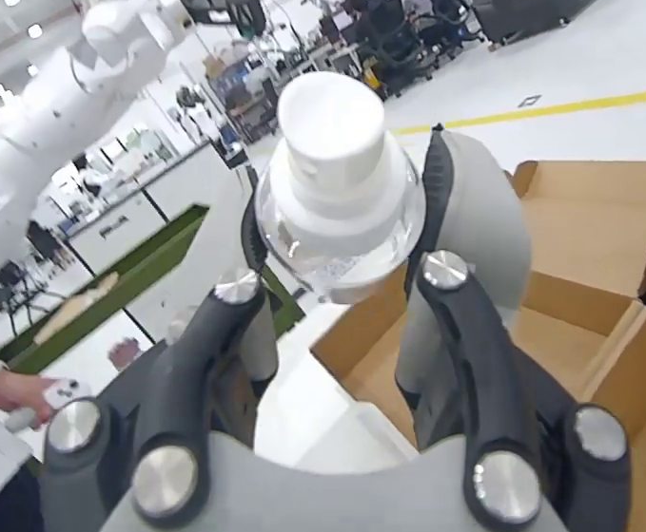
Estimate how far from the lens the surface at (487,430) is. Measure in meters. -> 0.068 meters
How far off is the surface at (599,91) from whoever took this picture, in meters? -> 1.933 meters
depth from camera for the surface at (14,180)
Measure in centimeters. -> 57.1 centimeters
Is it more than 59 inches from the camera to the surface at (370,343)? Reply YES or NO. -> NO
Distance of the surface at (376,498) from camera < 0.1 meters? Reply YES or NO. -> YES
